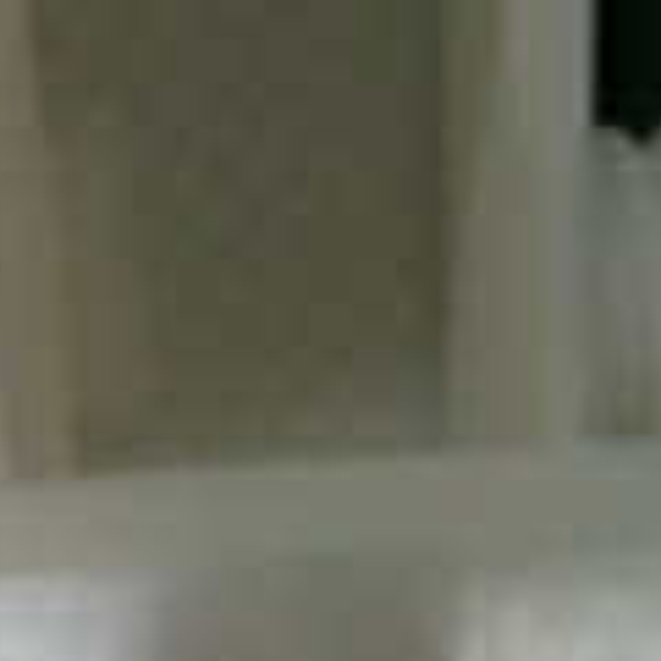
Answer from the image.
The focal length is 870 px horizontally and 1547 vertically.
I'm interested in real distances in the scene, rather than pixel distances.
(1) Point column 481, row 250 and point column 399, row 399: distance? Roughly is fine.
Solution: 2 centimeters.
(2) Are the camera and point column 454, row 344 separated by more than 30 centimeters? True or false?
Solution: False.
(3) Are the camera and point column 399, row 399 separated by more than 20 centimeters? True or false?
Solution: False.
